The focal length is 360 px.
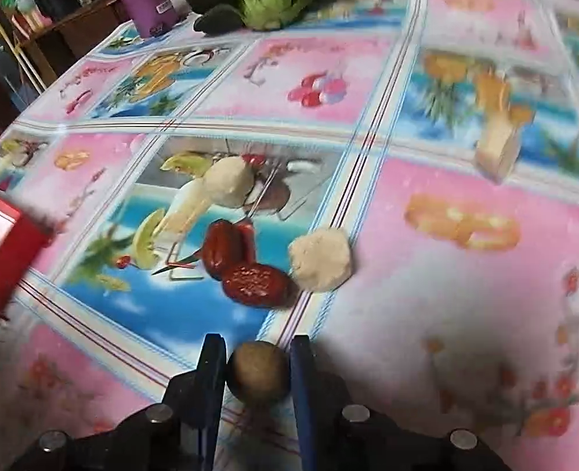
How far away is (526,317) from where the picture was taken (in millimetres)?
114

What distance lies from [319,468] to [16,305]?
204 millimetres

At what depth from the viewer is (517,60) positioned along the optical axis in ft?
0.710

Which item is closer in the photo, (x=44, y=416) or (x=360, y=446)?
(x=360, y=446)

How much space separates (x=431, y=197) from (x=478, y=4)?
0.284 m

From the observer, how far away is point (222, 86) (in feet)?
0.847

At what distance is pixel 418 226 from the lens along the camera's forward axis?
14.7 centimetres

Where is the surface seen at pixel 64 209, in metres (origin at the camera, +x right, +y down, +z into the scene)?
(-0.156, -0.020, 0.213)

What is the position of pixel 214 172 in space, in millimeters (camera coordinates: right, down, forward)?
(-37, -31, 174)

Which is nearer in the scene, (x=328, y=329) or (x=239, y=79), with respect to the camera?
(x=328, y=329)

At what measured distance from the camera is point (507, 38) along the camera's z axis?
0.238 metres

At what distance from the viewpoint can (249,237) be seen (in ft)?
0.534

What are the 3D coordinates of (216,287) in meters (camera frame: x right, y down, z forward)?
(-0.031, 0.022, 0.151)

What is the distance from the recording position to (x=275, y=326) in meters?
0.135

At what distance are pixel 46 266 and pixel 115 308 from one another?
75mm

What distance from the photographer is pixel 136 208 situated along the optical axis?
0.194 metres

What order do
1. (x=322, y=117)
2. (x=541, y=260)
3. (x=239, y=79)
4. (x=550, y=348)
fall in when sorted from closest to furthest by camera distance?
(x=550, y=348)
(x=541, y=260)
(x=322, y=117)
(x=239, y=79)

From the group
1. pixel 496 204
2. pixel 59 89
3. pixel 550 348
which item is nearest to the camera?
pixel 550 348

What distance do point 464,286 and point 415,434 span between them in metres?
0.072

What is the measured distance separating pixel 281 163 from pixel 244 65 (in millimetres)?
140

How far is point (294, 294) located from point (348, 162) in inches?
2.97

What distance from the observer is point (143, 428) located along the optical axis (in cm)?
6.8
